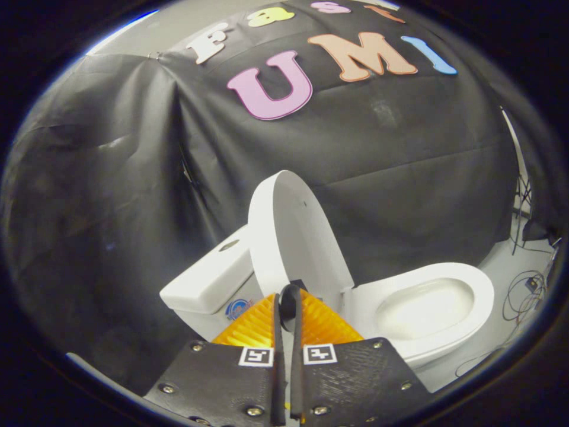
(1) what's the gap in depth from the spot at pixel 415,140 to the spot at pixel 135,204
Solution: Around 2.0 inches.
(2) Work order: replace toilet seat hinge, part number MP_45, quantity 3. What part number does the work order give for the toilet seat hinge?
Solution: The part number is MP_45.
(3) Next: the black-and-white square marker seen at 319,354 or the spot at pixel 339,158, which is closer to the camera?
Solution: The black-and-white square marker seen at 319,354.
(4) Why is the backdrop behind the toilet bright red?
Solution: It isn't red; it's black.
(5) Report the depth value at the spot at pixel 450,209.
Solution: Around 14.2 inches.
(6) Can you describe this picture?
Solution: A fisheye view shows a gripper with orange ribbed fingers in front of a white toilet with its lid raised, against a black cloth backdrop with colourful letters on it.
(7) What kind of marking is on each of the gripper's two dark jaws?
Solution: A black-and-white square marker
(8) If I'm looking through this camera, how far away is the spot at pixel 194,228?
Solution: Around 19.1 inches.
